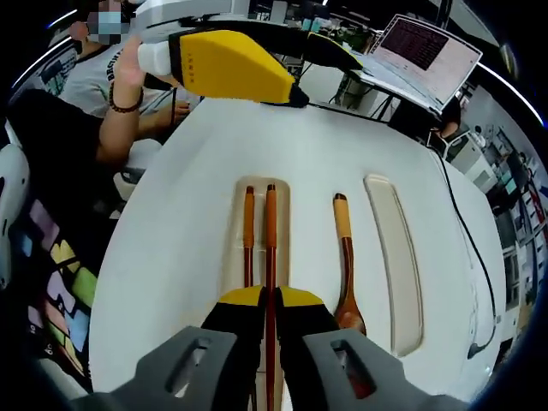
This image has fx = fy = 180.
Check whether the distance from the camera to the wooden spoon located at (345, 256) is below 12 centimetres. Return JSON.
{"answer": false}

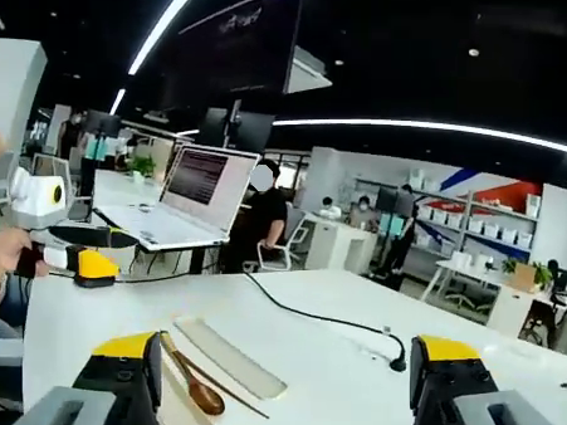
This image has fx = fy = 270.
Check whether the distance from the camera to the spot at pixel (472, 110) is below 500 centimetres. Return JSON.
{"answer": true}

